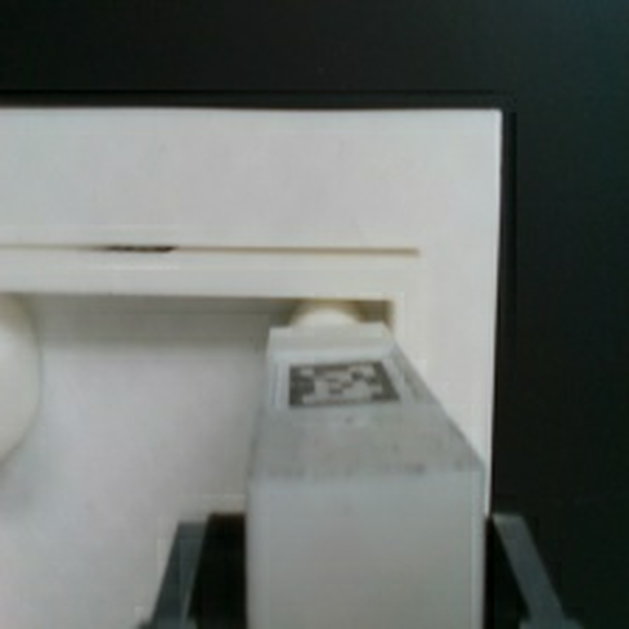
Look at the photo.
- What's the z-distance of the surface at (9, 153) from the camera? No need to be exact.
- 118 millimeters.
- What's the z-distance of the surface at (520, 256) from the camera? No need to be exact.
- 145 millimeters.
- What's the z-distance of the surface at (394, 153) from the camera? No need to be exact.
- 115 millimeters.
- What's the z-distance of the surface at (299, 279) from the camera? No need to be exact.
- 119 millimeters.
